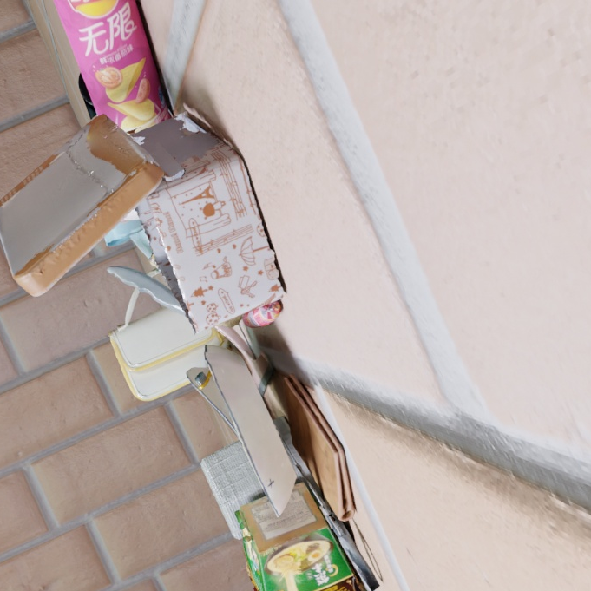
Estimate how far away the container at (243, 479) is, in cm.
93.8
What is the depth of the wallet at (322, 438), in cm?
74.2
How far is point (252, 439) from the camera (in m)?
0.781
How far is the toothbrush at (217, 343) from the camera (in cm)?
108.1
